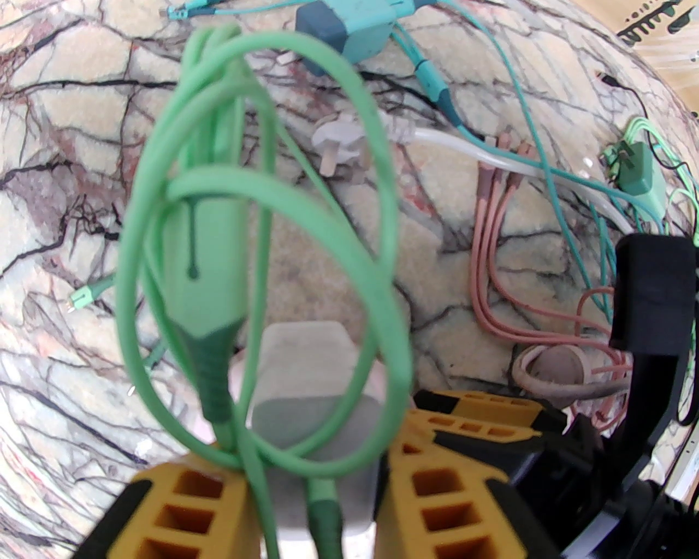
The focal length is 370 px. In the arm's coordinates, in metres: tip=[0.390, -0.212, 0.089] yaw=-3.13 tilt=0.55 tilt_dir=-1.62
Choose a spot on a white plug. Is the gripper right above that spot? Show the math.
White plug: at (306, 376)
Spot straight below the gripper: (300, 437)
Offset right in the picture ~ 0.001 m
Offset up in the picture ~ 0.019 m
Picture right, in the arm's axes = (cos(yaw), sin(yaw)) = (cos(-3.13), sin(-3.13)) = (-1.000, -0.012)
Picture up, in the arm's axes = (-sin(yaw), cos(yaw)) = (0.012, -1.000)
Move = offset right * picture right + offset up * picture up = 0.001 * (-1.000, -0.012) + 0.019 * (0.012, -1.000) = (-0.001, -0.019) m
New position = tip + move = (0.390, -0.212) + (-0.001, -0.019) = (0.389, -0.231) m
Distance to move = sqrt((-0.001)**2 + (-0.019)**2) = 0.019 m
Lined up (within 0.02 m)? 0.019 < 0.02, so yes
